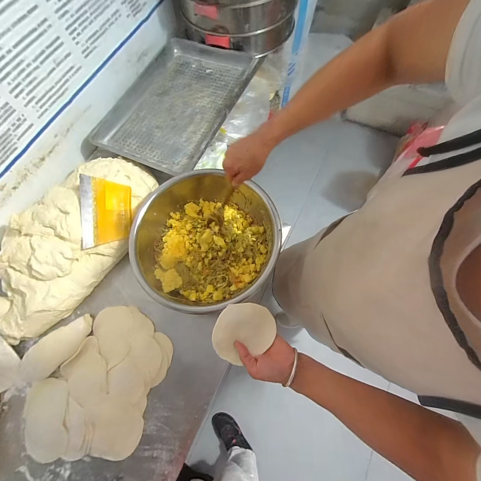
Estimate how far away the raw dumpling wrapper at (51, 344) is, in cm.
60.0
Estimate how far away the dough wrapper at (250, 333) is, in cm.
40.6
